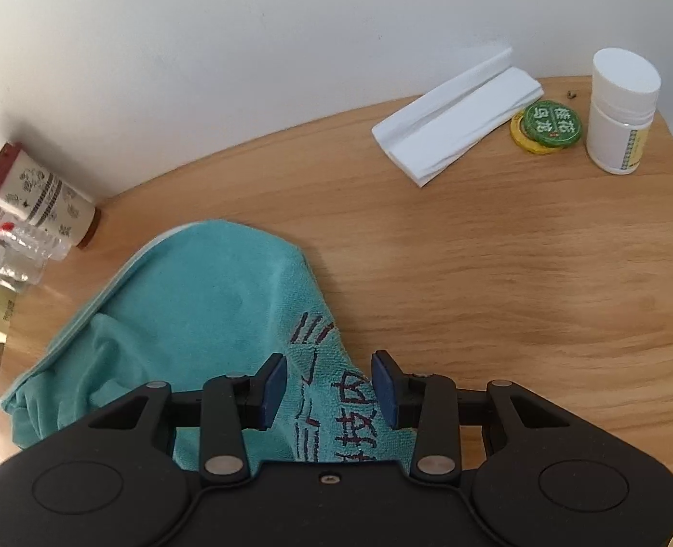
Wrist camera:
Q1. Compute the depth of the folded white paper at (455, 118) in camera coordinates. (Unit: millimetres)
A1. Roughly 187 millimetres.

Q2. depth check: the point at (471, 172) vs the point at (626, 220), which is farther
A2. Farther: the point at (471, 172)

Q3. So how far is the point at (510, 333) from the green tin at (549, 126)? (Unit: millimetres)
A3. About 113 millimetres, straight-line.

